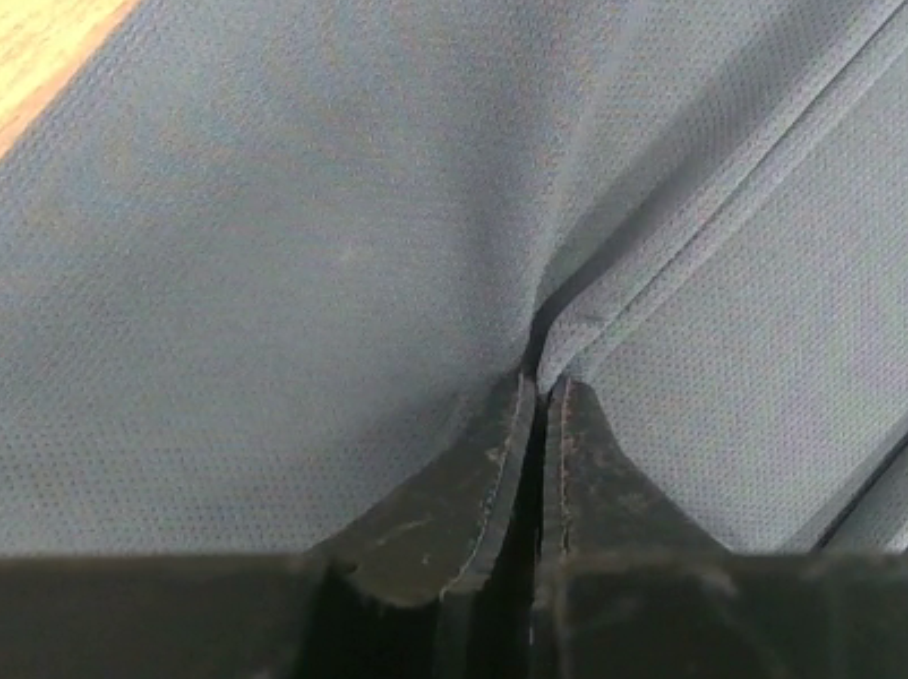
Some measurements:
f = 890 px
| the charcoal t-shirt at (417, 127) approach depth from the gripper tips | 2.7 cm |
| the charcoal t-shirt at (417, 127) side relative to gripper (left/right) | Left |
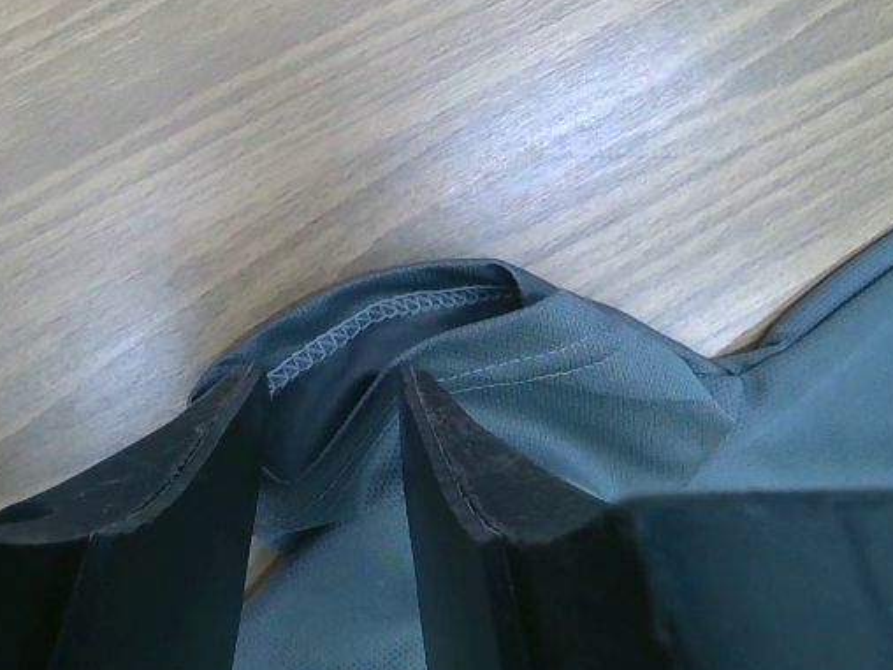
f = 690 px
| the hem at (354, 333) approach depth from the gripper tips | 2.0 cm |
